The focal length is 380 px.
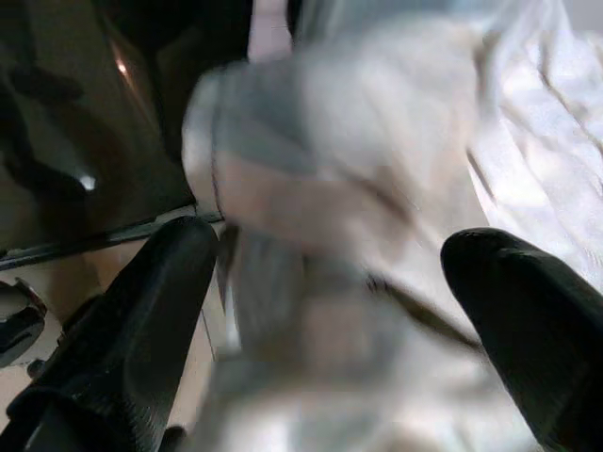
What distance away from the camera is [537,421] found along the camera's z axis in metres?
0.071

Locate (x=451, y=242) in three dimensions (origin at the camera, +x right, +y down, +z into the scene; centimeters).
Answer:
(4.1, 0.7, 10.2)

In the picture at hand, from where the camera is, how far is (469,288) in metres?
0.093

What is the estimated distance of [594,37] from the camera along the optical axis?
0.726 feet

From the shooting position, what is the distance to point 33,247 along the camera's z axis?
82.0 cm

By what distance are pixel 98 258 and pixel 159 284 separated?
917 millimetres

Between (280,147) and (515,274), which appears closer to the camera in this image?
(515,274)

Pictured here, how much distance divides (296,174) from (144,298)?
9.2 cm

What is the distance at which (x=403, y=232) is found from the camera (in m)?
0.143

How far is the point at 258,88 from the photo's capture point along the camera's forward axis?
160 mm

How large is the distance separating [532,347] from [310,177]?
96mm

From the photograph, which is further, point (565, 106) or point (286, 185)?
point (565, 106)

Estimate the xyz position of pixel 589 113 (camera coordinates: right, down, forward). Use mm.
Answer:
(175, -62, 224)

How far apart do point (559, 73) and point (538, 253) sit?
0.197 metres

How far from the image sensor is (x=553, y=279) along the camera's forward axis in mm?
69

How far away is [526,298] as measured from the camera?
0.235 ft

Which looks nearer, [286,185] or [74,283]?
[286,185]

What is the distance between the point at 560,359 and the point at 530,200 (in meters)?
0.163

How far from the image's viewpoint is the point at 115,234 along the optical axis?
0.852m

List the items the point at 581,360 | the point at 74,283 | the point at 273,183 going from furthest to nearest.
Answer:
1. the point at 74,283
2. the point at 273,183
3. the point at 581,360

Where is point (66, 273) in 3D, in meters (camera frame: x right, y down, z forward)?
(-0.527, 0.129, 0.861)

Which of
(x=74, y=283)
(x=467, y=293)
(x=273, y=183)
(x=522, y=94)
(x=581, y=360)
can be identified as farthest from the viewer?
(x=74, y=283)

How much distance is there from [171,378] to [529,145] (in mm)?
216
